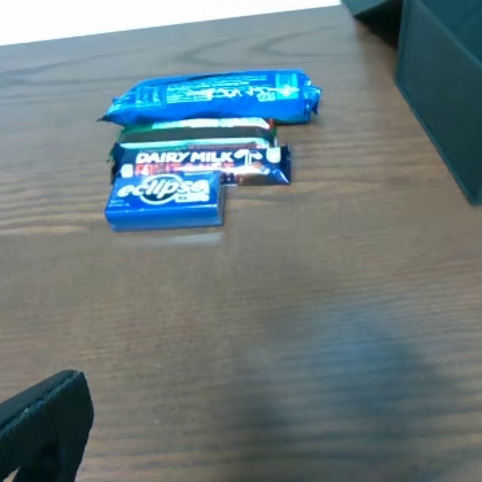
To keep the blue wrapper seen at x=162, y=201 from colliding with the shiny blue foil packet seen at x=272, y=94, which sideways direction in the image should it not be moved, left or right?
right
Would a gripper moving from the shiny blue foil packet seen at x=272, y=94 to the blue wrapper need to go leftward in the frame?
yes
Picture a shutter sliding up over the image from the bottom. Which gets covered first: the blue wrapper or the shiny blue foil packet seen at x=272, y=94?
the blue wrapper
